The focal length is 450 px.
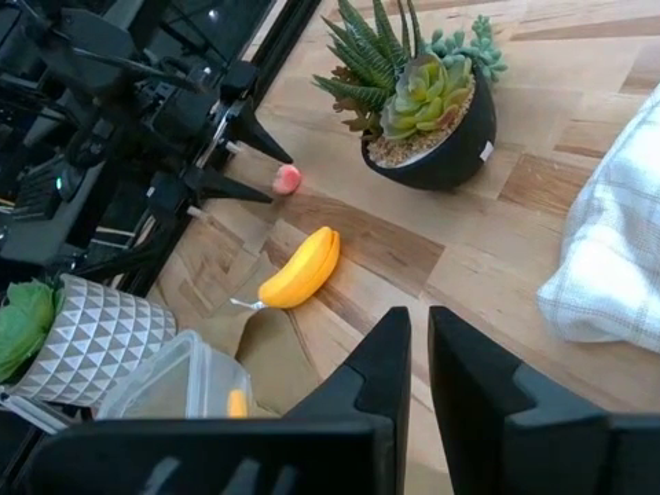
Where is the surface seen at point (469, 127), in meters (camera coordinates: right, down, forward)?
(0.089, -0.077, 0.276)

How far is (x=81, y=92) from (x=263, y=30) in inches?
16.98

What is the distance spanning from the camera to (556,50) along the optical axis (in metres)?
0.314

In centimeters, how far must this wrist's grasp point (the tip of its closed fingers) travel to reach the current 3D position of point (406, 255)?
23.7

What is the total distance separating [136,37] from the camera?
1.071 metres

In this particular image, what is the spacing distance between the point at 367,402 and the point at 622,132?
0.272m

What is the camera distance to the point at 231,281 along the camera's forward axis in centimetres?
51.7

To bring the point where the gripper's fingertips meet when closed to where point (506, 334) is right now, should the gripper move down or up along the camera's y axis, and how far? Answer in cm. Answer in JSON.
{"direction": "down", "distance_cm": 3.3}

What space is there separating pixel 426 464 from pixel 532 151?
0.215 meters

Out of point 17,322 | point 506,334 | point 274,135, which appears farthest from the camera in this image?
point 274,135

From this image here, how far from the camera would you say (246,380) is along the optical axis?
1.322 feet

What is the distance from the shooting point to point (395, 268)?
343 millimetres

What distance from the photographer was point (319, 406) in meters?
0.061

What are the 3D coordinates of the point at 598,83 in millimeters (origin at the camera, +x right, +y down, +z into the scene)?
(179, -110, 277)

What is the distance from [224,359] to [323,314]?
0.302 ft

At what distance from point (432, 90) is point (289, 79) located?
0.411 metres

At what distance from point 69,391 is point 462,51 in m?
0.495

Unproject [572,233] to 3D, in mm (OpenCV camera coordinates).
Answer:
(133, -8, 230)

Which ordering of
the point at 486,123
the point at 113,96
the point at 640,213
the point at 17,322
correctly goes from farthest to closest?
the point at 17,322 → the point at 113,96 → the point at 486,123 → the point at 640,213

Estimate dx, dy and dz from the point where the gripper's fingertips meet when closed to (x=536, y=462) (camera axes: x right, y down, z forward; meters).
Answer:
(-0.001, 0.005, -0.061)

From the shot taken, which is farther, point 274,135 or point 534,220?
point 274,135

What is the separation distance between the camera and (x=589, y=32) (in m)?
0.299

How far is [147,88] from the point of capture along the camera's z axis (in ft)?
1.505

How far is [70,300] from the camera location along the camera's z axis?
0.486 metres

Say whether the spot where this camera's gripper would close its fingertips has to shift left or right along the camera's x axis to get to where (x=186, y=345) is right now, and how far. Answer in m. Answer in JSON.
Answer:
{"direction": "left", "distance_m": 0.141}

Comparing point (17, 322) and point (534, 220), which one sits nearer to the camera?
point (534, 220)

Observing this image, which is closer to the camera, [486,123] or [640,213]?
[640,213]
